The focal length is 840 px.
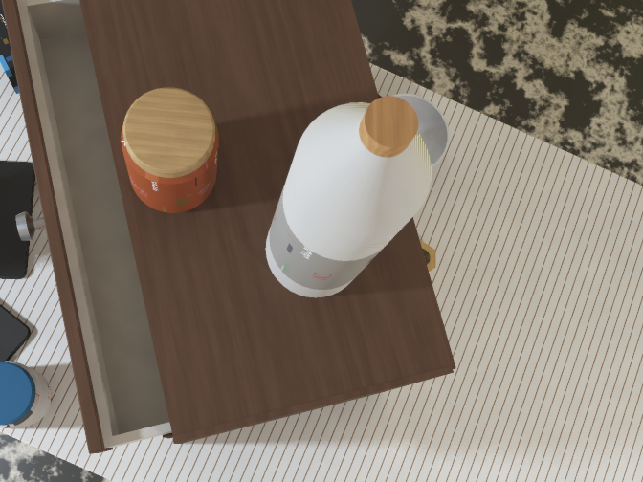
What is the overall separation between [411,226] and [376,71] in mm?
414

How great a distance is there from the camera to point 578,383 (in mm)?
1070

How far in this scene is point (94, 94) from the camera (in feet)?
2.818

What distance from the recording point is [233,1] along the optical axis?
804mm

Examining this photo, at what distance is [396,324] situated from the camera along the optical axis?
0.752 metres

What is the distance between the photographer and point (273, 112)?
78.3 cm

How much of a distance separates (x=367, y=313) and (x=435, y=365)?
7.6cm

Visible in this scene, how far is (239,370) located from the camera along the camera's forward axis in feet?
2.373

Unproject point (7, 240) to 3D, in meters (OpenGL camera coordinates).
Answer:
(-0.376, 0.001, -1.001)

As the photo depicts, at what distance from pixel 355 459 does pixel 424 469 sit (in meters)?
0.085

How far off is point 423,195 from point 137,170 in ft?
0.804

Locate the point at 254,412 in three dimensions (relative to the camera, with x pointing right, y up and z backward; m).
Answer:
(-0.057, -0.146, -0.717)

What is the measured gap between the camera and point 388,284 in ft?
2.493

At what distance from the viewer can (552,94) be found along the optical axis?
86.40 inches

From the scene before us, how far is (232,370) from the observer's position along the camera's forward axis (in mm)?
722

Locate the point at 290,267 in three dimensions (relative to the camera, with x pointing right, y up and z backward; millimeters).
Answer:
(-25, -21, -675)
